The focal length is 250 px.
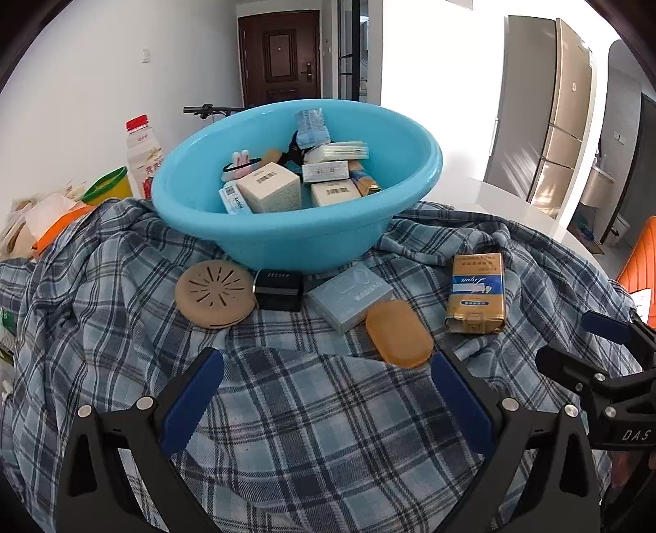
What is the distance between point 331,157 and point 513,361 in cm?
29.4

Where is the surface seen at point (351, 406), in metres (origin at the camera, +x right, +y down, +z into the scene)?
(0.015, 0.088, 0.159)

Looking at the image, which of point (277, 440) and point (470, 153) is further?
point (470, 153)

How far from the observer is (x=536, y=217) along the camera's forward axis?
0.35 m

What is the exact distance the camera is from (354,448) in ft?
0.45

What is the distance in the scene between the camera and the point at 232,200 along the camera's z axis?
24.7 centimetres

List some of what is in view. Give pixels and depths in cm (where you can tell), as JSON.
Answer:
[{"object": "small black box", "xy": [279, 289], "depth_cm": 21.8}, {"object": "blue basin", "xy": [197, 197]}, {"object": "bottle", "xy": [142, 158], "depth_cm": 29.1}, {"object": "pale blue box", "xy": [349, 295], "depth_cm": 21.1}, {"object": "round tan disc", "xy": [215, 293], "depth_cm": 21.3}, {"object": "amber soap case", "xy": [399, 334], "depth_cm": 18.3}]

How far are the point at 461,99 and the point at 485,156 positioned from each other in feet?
1.42

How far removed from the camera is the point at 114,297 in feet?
0.62

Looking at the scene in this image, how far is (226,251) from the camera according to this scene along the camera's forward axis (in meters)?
0.24

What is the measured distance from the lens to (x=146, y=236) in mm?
235

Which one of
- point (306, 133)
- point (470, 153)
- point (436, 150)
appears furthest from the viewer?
point (470, 153)

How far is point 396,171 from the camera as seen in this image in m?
0.27

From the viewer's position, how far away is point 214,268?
8.85 inches

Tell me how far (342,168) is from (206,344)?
23.2 centimetres

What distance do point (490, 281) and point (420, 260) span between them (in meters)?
0.08

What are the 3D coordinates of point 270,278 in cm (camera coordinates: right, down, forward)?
(-5.3, 0.0, 22.5)

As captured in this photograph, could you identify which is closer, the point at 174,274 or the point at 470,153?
the point at 174,274
